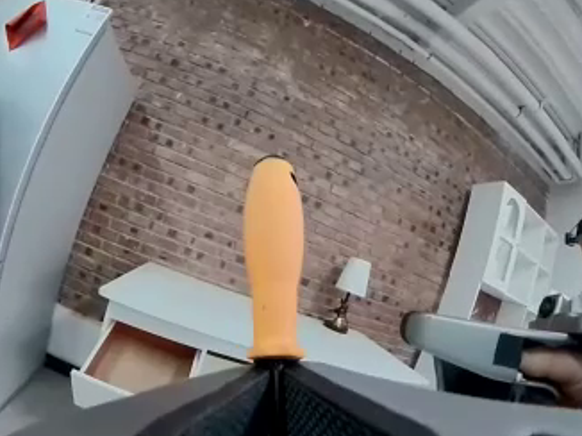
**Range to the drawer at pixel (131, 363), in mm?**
The drawer at pixel (131, 363) sits about 781 millimeters away.

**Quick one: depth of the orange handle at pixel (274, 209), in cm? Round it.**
Maybe 11 centimeters.

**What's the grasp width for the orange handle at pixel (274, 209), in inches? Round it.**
It's about 1 inch across.

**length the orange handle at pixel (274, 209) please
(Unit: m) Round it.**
Roughly 0.09 meters at its longest.

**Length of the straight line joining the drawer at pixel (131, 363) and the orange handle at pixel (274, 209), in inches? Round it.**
About 36 inches apart.

